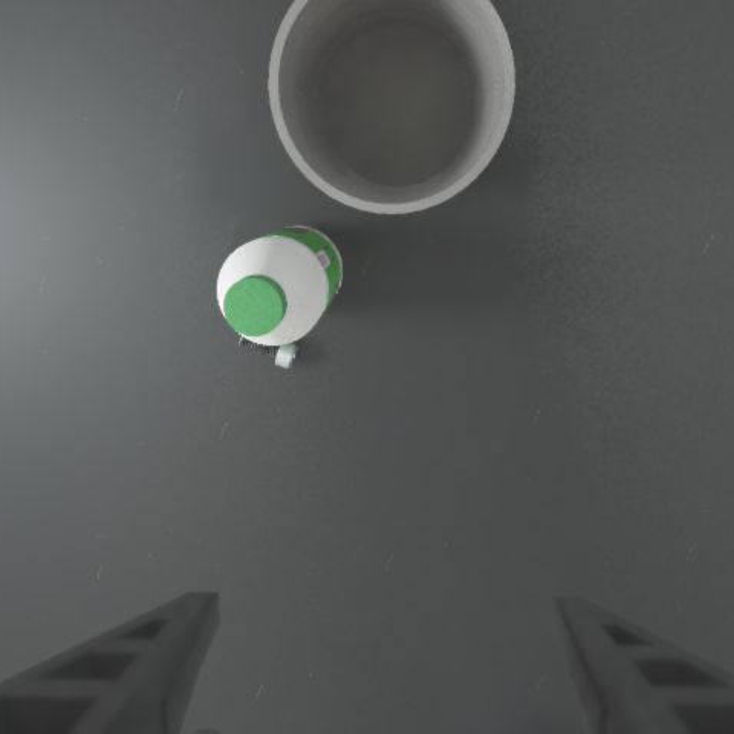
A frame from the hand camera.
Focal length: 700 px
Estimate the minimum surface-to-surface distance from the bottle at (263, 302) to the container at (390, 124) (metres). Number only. 0.035
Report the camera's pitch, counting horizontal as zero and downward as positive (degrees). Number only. 74
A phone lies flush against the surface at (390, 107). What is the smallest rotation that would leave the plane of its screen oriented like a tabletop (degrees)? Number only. 0
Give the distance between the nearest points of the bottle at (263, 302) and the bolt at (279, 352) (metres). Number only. 0.019
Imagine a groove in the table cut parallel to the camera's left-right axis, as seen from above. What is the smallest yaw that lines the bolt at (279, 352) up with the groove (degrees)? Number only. 20
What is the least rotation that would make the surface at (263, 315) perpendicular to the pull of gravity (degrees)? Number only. 0
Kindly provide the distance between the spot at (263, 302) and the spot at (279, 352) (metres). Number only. 0.139
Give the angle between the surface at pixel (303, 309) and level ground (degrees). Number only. 59
